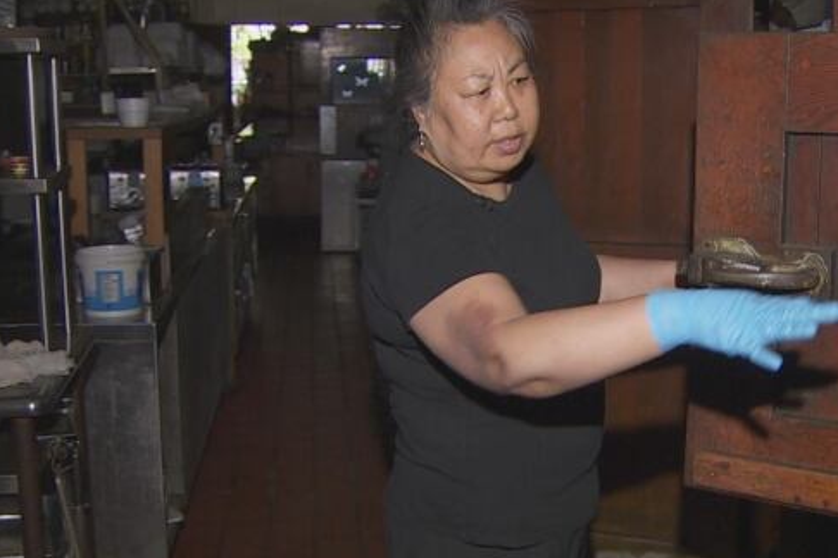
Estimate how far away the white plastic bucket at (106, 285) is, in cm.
341.6
